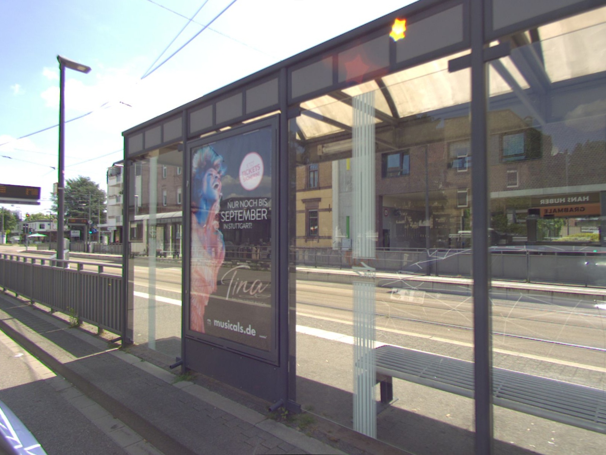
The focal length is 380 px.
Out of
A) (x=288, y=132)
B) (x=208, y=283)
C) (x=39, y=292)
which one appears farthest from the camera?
(x=208, y=283)

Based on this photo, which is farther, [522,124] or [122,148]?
[122,148]

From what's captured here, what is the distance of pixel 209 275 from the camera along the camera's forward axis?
17.4m

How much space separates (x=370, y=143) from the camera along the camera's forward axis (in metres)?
2.37

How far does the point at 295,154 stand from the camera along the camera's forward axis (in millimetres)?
2790

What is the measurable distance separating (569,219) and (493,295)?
28.1m

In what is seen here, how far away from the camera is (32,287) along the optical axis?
7.62 m

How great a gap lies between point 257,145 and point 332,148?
803 mm

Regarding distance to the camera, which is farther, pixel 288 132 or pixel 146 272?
pixel 146 272

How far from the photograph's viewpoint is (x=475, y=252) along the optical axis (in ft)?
5.84

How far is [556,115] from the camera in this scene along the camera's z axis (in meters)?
3.18

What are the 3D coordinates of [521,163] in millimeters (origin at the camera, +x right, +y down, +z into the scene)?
(11692, -3341, 20269)

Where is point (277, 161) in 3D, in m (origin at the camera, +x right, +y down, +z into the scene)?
(-0.18, -0.47, 2.77)

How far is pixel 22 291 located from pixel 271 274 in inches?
359

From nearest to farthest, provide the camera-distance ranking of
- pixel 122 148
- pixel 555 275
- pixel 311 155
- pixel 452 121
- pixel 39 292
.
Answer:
pixel 311 155
pixel 452 121
pixel 122 148
pixel 39 292
pixel 555 275

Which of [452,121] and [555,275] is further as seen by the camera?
[555,275]

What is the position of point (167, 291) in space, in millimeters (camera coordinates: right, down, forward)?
(-4225, 1951, 11803)

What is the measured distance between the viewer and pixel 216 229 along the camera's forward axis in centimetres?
333

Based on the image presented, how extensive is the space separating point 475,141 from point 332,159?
87cm

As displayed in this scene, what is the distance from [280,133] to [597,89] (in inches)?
103

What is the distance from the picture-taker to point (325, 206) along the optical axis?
2515 millimetres

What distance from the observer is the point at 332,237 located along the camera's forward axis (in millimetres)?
2543

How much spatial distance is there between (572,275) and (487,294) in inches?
112
